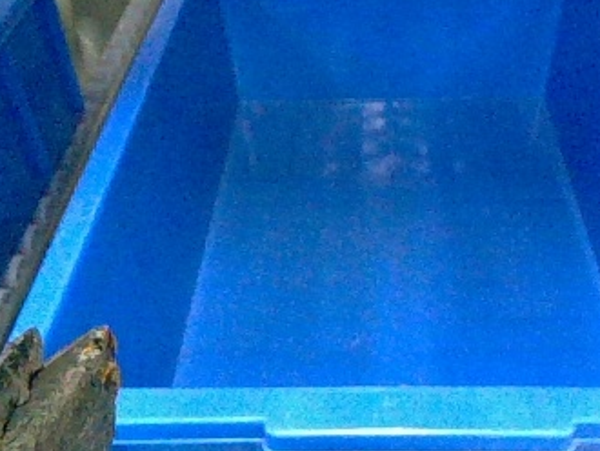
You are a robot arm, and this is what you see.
**Question:** Which way in the onboard image, up or down, gets the tool pointing at the large deep blue plastic crate seen at [402, 411]?
[1] up
[2] down
**Answer:** [2]

**Question:** Tell me the along-axis distance from the gripper's tips to the large deep blue plastic crate seen at [402, 411].
[1] 3.3 inches
[2] 5.3 inches
**Answer:** [2]

